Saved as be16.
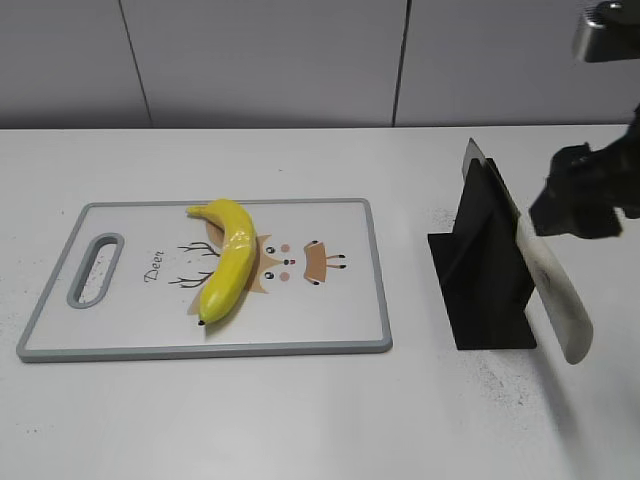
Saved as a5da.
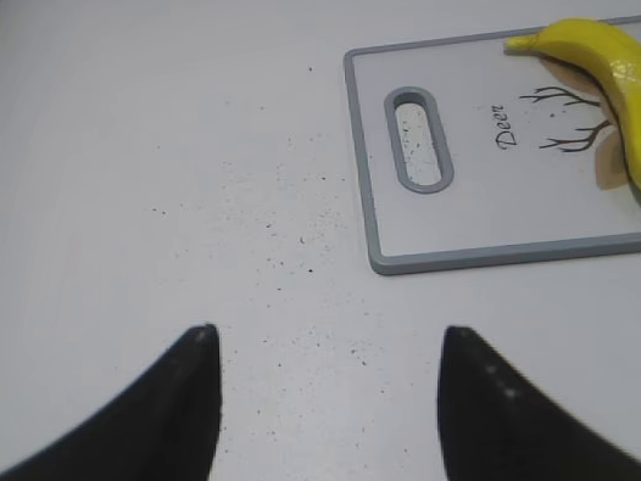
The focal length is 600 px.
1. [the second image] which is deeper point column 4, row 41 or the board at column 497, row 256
point column 4, row 41
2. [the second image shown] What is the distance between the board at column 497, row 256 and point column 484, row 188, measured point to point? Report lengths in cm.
5.7
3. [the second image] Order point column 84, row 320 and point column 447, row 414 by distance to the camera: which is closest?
point column 447, row 414
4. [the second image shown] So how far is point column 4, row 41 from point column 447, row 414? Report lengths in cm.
61.6
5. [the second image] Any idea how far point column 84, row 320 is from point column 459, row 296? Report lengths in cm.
23.9
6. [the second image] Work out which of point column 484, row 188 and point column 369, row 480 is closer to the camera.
point column 369, row 480
